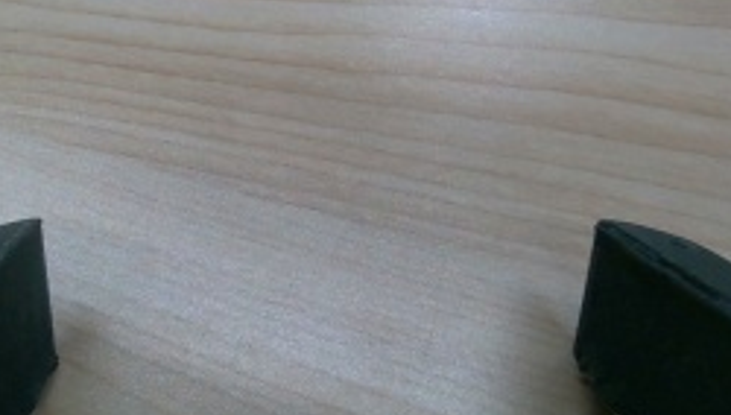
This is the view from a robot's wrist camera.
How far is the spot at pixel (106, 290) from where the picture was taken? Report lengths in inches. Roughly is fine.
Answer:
~4 inches
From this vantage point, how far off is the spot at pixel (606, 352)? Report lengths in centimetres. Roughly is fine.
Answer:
~9 centimetres
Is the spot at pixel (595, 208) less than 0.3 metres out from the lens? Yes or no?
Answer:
yes
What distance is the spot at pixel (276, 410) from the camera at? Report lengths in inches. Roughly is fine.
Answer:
~4 inches
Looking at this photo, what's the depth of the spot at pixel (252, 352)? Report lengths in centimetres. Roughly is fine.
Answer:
~10 centimetres
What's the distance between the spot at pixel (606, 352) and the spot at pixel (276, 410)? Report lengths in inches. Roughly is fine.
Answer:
~2 inches
